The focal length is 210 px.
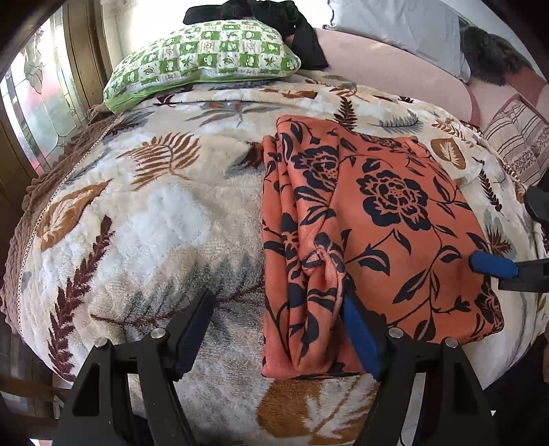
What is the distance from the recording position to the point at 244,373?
0.409ft

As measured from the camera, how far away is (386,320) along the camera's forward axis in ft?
0.363

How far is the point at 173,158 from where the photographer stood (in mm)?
252

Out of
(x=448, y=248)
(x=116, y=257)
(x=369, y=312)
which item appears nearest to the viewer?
(x=369, y=312)

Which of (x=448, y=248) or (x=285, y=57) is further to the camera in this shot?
(x=285, y=57)

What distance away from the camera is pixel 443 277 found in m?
0.121

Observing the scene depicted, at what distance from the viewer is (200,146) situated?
26.0cm

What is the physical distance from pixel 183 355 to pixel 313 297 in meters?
0.077

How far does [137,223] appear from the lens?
0.184 metres

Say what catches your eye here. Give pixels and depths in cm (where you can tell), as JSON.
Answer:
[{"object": "plush leaf-print blanket", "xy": [143, 219], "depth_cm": 18.5}, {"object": "green checked pillow", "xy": [206, 58]}]

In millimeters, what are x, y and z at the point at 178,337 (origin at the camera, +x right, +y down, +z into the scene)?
(-38, 40, 72)

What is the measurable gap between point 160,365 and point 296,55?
60.8 centimetres

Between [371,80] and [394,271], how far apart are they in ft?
2.059

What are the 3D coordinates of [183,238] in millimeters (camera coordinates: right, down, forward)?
(-79, 2, 173)

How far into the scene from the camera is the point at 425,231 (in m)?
0.143

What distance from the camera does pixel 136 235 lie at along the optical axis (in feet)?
0.579

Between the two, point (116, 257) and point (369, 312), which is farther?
point (116, 257)

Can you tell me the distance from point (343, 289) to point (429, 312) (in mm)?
71
